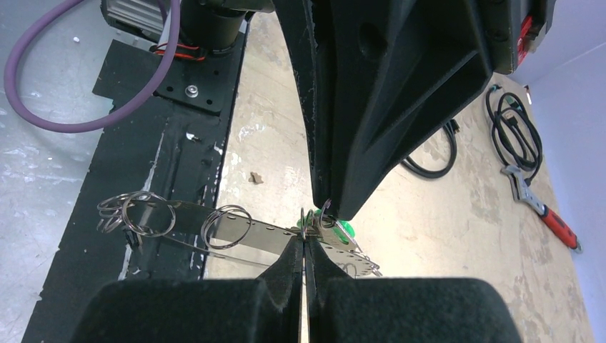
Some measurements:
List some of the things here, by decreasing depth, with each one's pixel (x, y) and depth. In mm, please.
1. coiled black cable: [510, 110]; 690 mm
2. red handled adjustable wrench: [522, 193]; 575 mm

